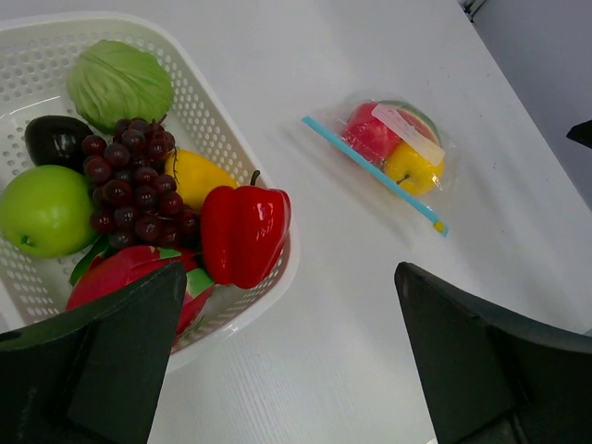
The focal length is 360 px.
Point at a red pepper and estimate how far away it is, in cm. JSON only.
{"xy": [243, 219], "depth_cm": 29.1}
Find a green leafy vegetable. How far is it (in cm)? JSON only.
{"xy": [116, 82], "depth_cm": 35.0}
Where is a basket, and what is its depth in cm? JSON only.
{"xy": [42, 46], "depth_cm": 36.2}
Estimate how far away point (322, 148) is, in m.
0.513
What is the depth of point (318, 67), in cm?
57.0
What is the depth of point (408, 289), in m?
0.136
